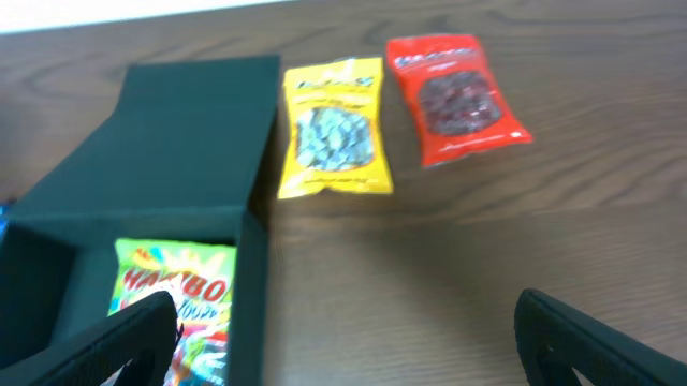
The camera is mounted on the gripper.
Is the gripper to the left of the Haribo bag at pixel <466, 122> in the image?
yes

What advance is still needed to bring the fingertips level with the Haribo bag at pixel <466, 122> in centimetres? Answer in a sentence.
Along the tool axis, the Haribo bag at pixel <466, 122> sits beyond the tool tip by 28.0 centimetres.

